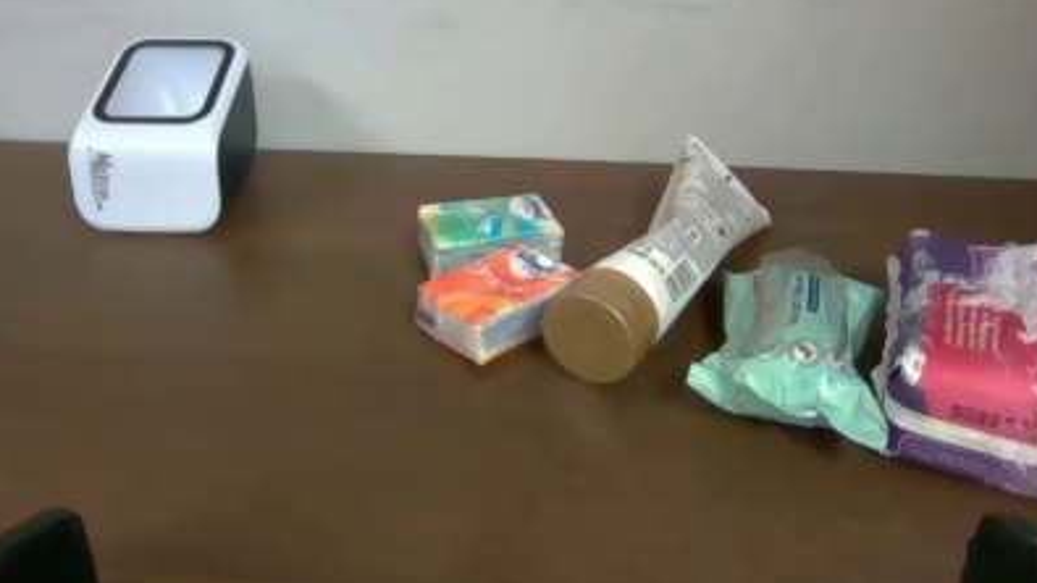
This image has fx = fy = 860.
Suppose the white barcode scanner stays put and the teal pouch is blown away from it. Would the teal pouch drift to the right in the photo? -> yes
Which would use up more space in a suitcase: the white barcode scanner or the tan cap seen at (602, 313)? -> the white barcode scanner
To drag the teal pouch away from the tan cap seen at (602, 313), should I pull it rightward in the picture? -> yes
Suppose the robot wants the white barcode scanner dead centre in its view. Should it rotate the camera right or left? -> left
